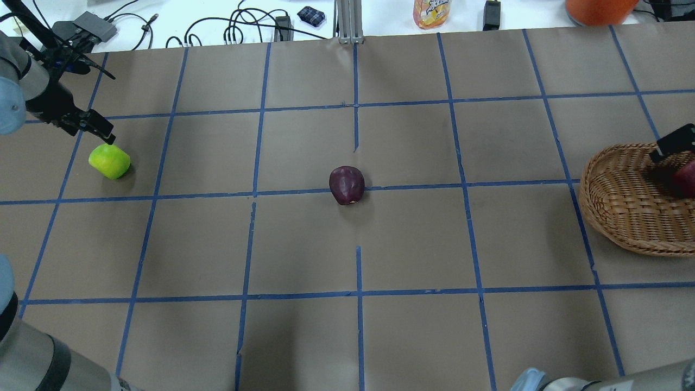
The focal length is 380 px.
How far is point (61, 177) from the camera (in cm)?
94.6
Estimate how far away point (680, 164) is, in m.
0.825
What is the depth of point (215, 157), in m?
0.943
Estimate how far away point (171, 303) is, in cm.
79.9
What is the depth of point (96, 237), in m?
0.870
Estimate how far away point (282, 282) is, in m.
0.802
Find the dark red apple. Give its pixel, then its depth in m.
(346, 183), 0.816 m
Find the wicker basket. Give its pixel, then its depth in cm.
(627, 207), 80.9 cm
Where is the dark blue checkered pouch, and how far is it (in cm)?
(309, 15), 120.8 cm
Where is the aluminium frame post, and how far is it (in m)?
(350, 30), 1.023 m
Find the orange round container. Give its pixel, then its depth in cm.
(582, 12), 111.3 cm
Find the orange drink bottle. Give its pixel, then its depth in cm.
(426, 14), 113.8 cm
